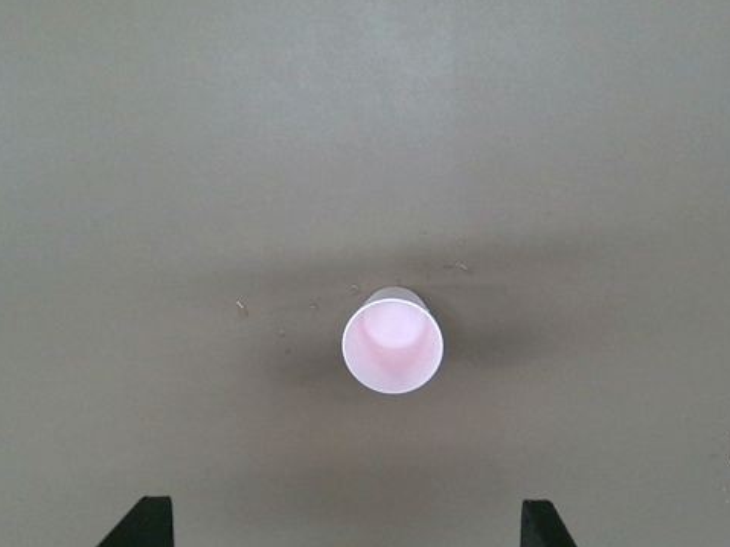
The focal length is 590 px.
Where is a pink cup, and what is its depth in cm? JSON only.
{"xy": [393, 346], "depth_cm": 53.3}
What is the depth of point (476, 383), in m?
0.550
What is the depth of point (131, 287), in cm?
53.2
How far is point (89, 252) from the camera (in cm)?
52.4
